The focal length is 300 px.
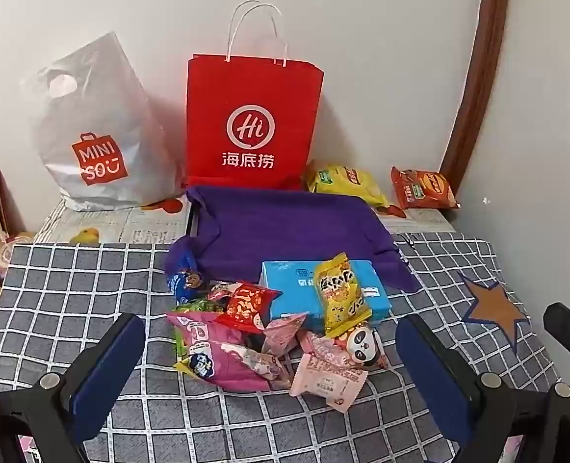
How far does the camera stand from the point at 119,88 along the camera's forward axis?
36.8cm

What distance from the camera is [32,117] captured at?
343 millimetres

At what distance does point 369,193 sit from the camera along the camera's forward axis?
644 millimetres

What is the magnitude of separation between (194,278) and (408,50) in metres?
0.671

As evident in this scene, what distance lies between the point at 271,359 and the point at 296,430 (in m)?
0.084

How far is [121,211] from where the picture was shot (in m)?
0.507

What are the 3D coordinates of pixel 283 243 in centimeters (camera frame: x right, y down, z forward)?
(-0.3, 1.9, 50.2)

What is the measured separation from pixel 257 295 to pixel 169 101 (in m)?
0.468

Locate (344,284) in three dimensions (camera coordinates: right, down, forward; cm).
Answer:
(6.3, 5.6, 31.2)

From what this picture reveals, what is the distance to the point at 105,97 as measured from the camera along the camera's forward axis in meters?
0.362

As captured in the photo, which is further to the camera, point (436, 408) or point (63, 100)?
point (63, 100)

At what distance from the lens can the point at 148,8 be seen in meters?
0.429

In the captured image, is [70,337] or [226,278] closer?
[70,337]

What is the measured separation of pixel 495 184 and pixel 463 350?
1.602 ft

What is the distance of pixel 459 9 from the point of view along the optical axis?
513 millimetres

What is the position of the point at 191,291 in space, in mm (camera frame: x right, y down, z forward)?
(-119, 77, 368)

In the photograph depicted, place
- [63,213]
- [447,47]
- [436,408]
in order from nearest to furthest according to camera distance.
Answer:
1. [436,408]
2. [63,213]
3. [447,47]

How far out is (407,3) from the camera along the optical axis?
0.504 metres

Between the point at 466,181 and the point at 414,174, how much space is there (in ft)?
0.610

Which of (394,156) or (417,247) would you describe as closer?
(417,247)

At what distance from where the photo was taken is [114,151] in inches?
17.17

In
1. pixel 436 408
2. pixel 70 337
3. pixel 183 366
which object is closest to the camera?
pixel 436 408

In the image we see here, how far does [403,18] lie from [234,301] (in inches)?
27.05
